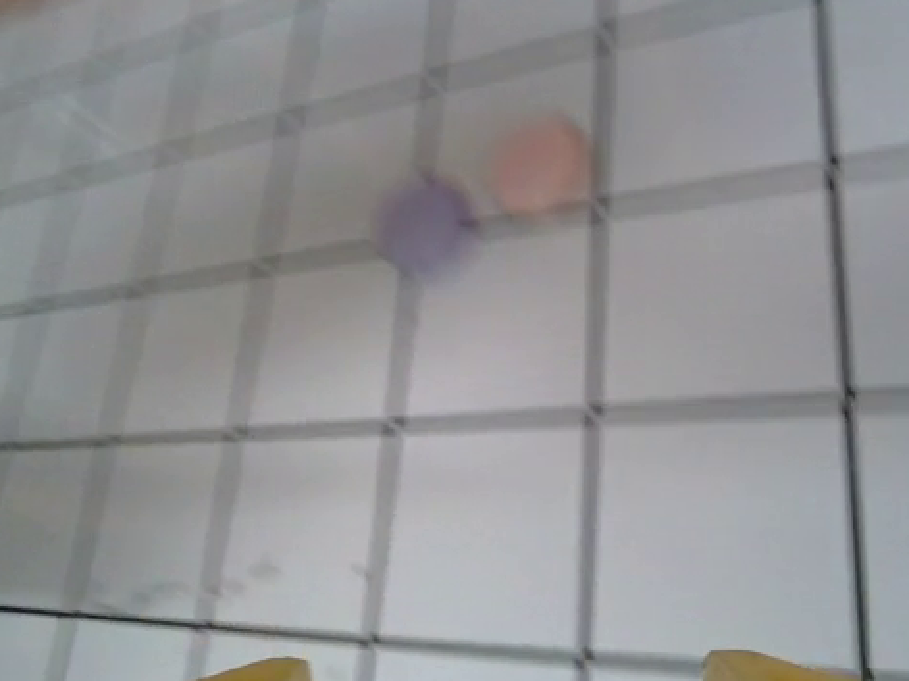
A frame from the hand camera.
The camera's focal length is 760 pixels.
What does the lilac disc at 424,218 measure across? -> The span of the lilac disc at 424,218 from edge to edge is 1.8 inches.
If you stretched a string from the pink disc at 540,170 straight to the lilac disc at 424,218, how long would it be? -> The 3D distance between the pink disc at 540,170 and the lilac disc at 424,218 comes to 2.4 inches.
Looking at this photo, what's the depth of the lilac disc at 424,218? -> The lilac disc at 424,218 sits 14.7 inches from the camera.
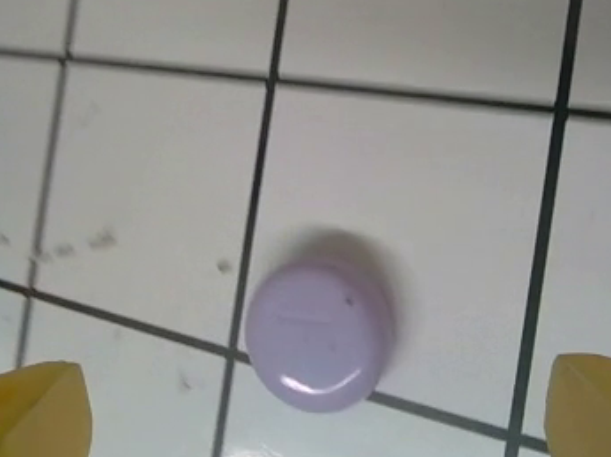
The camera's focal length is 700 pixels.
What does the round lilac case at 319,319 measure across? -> The span of the round lilac case at 319,319 from edge to edge is 1.9 inches.
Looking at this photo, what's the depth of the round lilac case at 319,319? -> The round lilac case at 319,319 sits 8.7 inches from the camera.
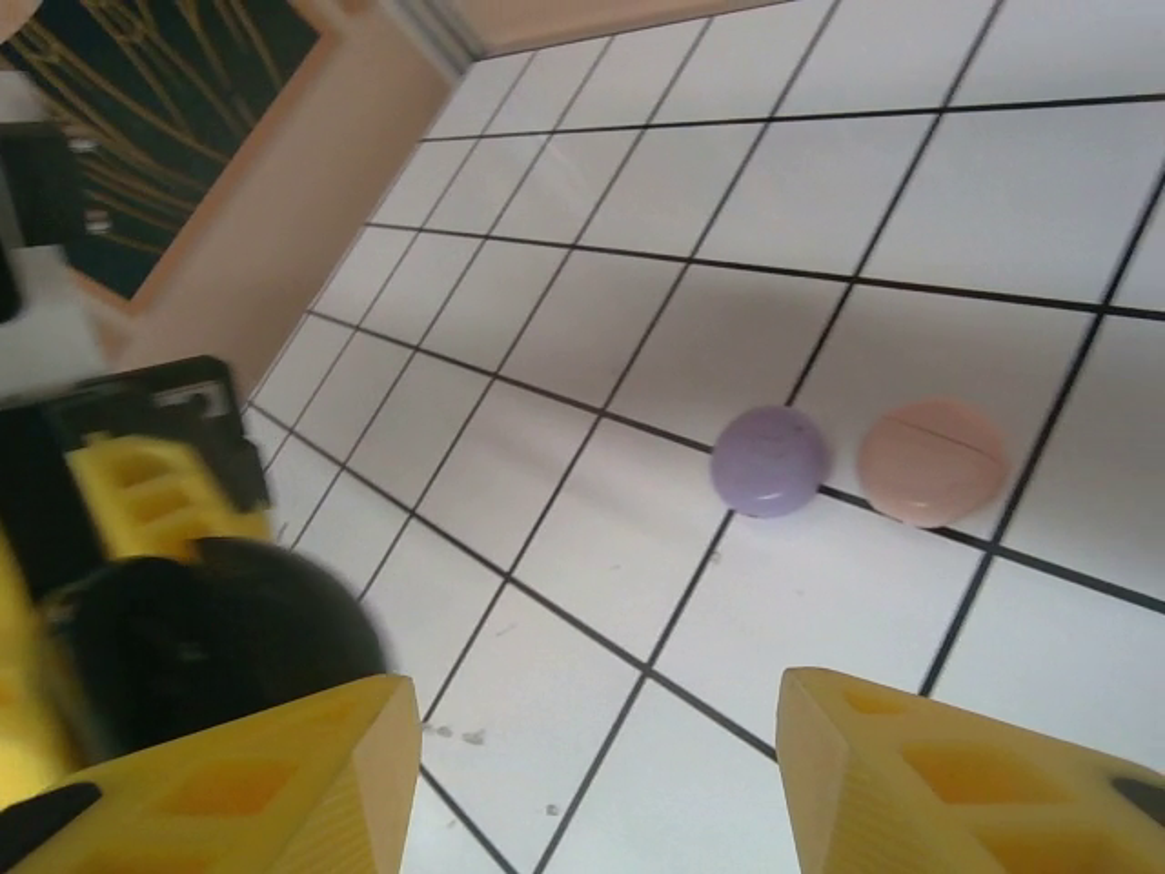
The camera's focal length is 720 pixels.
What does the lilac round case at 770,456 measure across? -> The span of the lilac round case at 770,456 from edge to edge is 1.9 inches.
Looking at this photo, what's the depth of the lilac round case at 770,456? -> The lilac round case at 770,456 sits 11.5 inches from the camera.
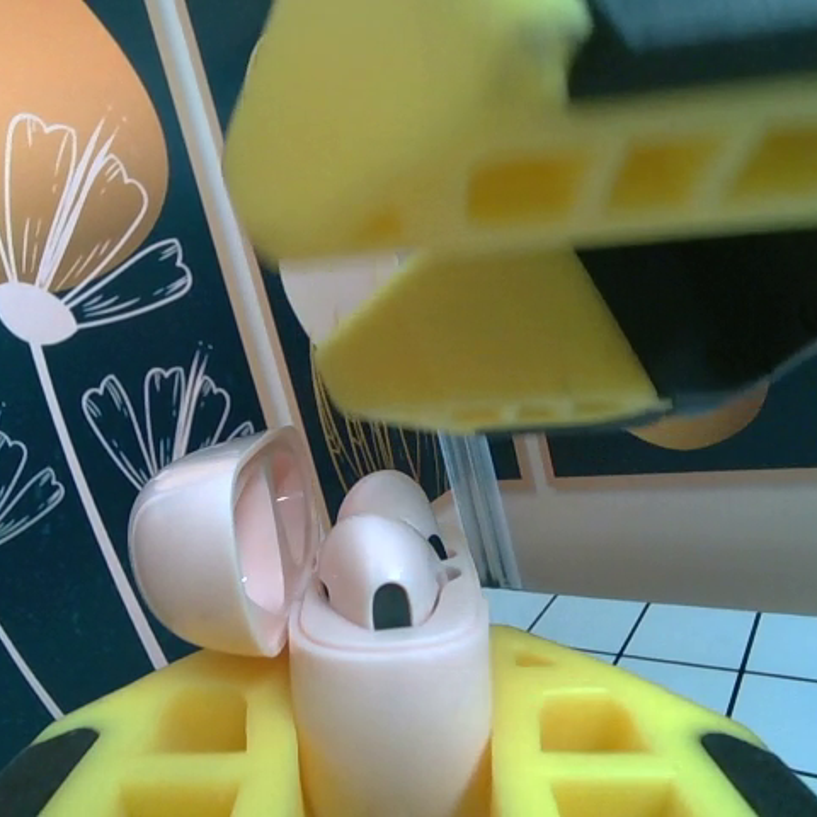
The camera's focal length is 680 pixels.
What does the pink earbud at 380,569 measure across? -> The span of the pink earbud at 380,569 from edge to edge is 0.5 inches.
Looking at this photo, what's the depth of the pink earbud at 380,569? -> The pink earbud at 380,569 sits 2.5 inches from the camera.
